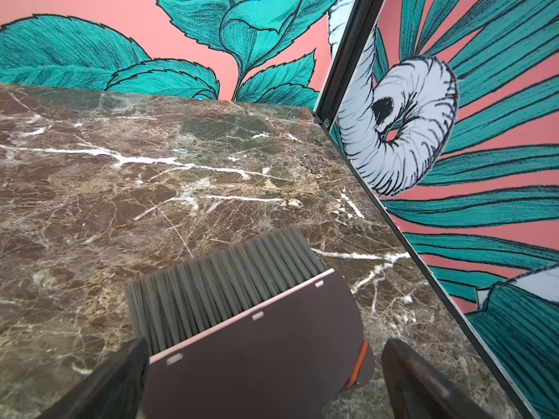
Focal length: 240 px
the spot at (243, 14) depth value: 35.1 cm
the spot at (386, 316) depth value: 20.1 cm
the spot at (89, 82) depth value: 33.7 cm
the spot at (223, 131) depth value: 32.0 cm
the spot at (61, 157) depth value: 22.2 cm
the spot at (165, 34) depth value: 33.5 cm
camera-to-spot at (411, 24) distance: 33.0 cm
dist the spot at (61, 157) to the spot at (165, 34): 22.4 cm
